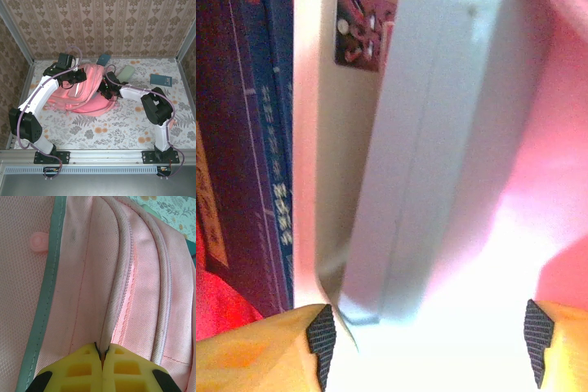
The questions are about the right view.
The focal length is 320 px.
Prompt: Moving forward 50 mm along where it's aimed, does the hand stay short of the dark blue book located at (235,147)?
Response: Yes

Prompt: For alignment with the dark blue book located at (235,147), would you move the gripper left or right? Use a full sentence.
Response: Aligning the TCP with the dark blue book located at (235,147) requires a shift to the left.

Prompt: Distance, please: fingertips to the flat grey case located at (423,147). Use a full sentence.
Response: Measured from the fingertips, the flat grey case located at (423,147) is 51 mm away.

